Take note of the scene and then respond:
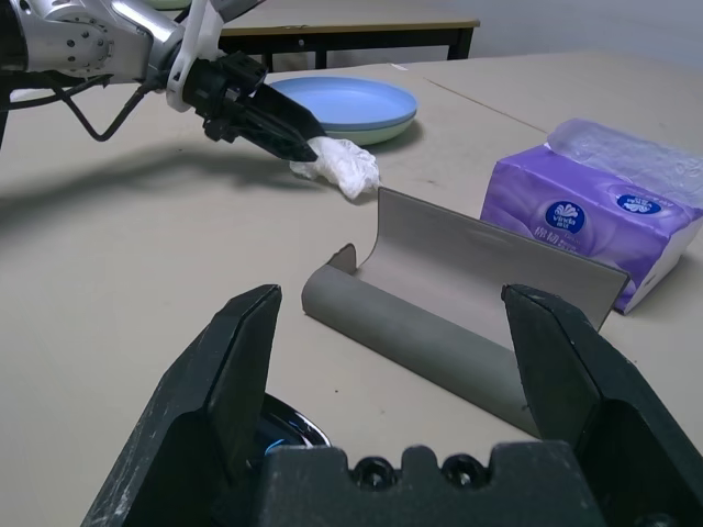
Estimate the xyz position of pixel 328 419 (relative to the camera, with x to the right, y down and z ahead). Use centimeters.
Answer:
(-0.9, 7.3, 20.4)

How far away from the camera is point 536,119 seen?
1.965 feet

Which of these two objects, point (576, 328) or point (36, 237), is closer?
point (576, 328)

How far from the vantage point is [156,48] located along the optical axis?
0.347 m

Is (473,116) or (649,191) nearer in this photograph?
(649,191)

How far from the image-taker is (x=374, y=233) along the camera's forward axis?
338 mm

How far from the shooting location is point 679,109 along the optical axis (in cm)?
69.5

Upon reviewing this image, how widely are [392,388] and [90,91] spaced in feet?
1.911

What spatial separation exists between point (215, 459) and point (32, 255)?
279 mm

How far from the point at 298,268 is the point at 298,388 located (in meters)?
0.099

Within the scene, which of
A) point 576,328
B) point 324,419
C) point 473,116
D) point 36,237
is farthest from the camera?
point 473,116

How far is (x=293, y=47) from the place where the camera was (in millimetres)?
1172

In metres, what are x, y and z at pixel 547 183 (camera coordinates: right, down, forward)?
(0.133, -0.054, 0.288)

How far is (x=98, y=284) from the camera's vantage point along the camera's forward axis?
268 millimetres

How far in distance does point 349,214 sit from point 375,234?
1.31 inches

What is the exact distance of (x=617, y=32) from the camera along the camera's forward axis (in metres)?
1.317

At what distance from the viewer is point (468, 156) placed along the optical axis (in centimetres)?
47.6

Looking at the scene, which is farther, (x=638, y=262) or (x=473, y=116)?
(x=473, y=116)

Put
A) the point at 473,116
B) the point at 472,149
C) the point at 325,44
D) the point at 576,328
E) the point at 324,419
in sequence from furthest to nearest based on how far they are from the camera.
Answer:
the point at 325,44 → the point at 473,116 → the point at 472,149 → the point at 324,419 → the point at 576,328

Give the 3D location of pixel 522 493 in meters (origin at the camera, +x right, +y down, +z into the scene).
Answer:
(0.023, 0.030, 0.056)

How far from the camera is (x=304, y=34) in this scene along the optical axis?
1156mm

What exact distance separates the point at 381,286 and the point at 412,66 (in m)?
0.661

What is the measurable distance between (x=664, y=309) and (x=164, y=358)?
1.024ft
